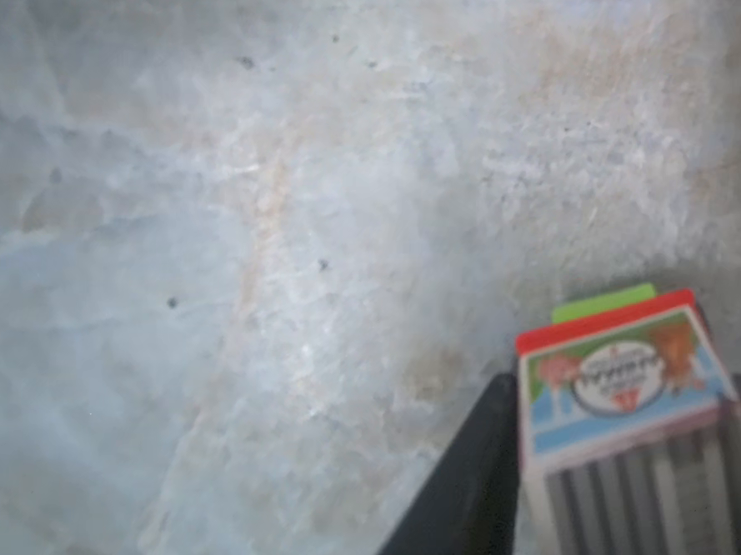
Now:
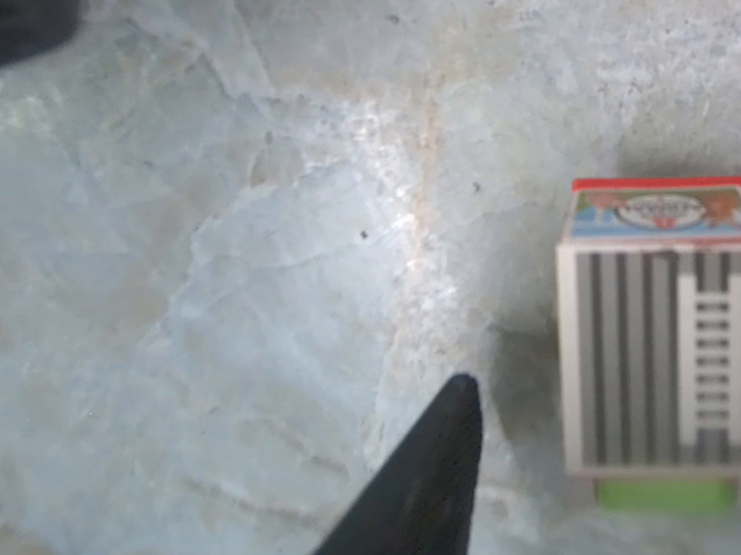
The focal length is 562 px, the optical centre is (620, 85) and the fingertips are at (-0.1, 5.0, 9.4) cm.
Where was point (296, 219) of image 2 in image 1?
[82, 276]
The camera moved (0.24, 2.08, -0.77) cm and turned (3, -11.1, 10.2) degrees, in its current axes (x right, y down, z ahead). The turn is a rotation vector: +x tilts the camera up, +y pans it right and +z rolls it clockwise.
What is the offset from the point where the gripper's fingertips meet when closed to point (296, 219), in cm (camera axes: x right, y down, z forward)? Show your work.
Same point in image 1: (82, 276)
Lens distortion: small
Corrected for the turn = (82, 276) rotated by (-3, 11.1, -10.2) degrees = (288, 353)
Shift in y = 353 - 219 = 134 px
Pixels from centre = 353 - 85 = 268 px
Depth = (focal length * move down - pixels from centre * move ahead) / shift = (562 * 2.08 - 268 * (-0.77)) / 134 = (1168.96 - (-206.36)) / 134 = 1375.32 / 134 = 10.3 cm
Right of the camera ~ -5.9 cm
Down from the camera ~ 2.3 cm
From the fingertips = (right, down, depth) - fingertips = (-5.9, 2.3, 10.3) - (-0.1, 5.0, 9.4) = (-5.8, -2.7, 0.9) cm
Would the fingertips close on that exact spot? no
